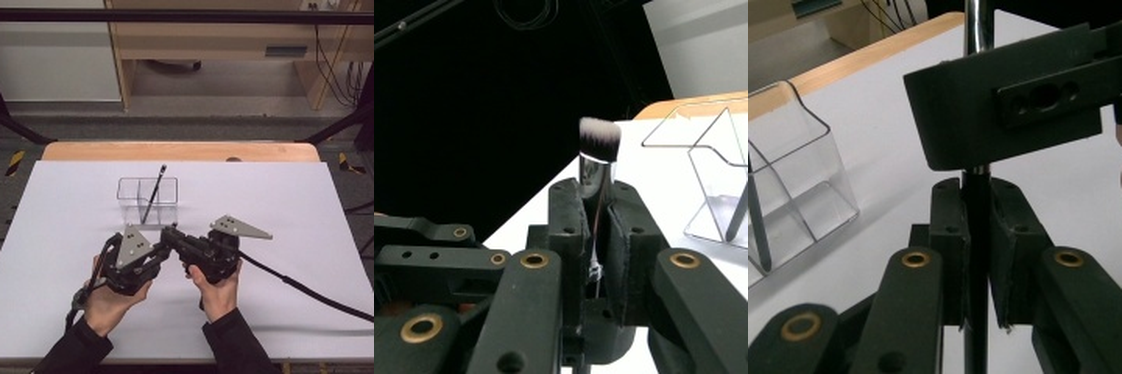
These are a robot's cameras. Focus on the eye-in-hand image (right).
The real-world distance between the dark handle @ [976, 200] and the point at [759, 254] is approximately 19.2 cm.
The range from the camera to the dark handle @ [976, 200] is 9.4 cm.
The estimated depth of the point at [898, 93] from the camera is 40.4 cm.
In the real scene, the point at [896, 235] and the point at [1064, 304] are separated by 21.1 cm, point to point.
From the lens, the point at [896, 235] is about 26.3 cm away.
